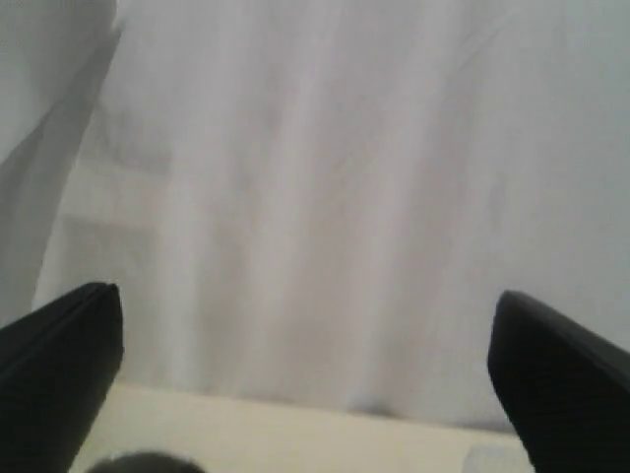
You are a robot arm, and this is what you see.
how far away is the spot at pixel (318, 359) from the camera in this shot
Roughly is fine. 700 mm
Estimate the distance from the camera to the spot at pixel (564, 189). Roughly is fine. 751 mm
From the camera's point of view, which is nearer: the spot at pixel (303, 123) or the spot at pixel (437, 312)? The spot at pixel (303, 123)
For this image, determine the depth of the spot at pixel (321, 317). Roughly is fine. 689 mm
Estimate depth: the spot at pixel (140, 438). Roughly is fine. 551 mm
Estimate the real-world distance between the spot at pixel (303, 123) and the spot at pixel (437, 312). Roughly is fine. 354 mm
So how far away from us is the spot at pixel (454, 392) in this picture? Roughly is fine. 779 mm
